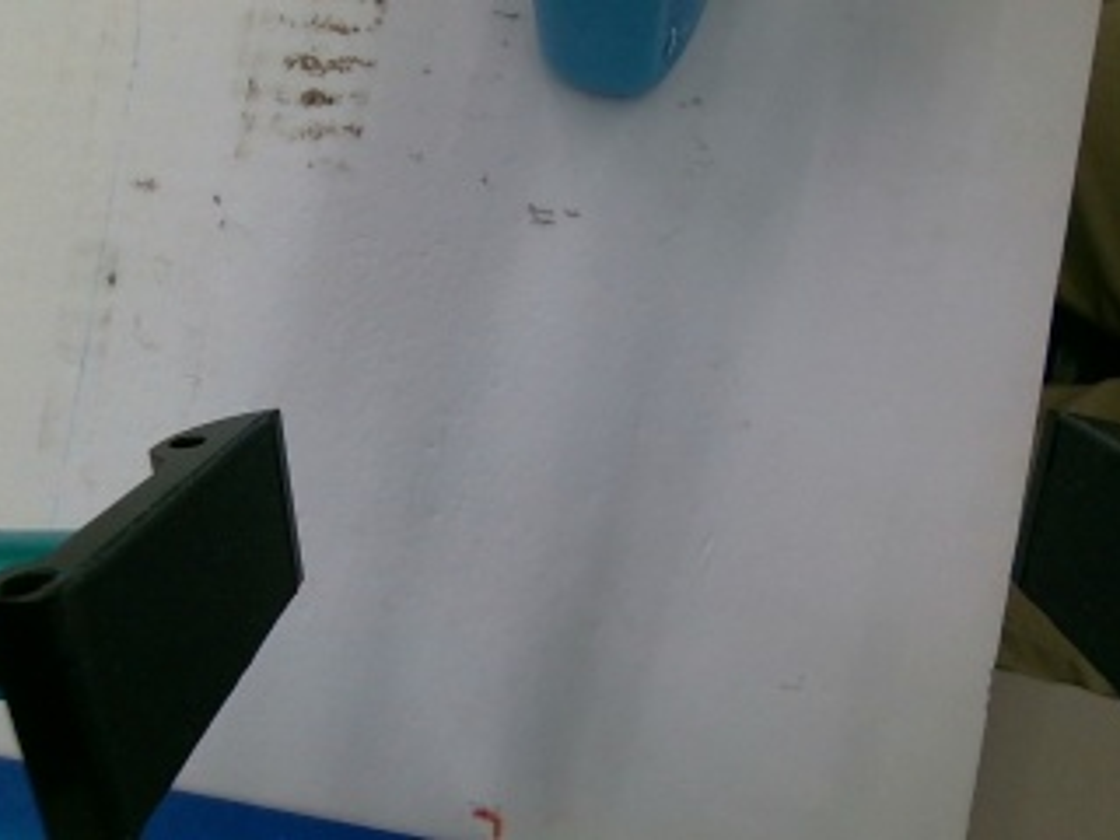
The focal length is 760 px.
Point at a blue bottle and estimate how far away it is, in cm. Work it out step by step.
Pixel: (610, 40)
Opposite edges: (544, 49), (680, 49)
Size in the image = 680 - 544 = 136 px
Real size: about 4.0 cm
Depth = focal length * real size / size in the image = 760 * 4.0 / 136 = 22.4 cm
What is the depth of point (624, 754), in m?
0.234
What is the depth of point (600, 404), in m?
0.236
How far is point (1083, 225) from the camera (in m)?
0.390
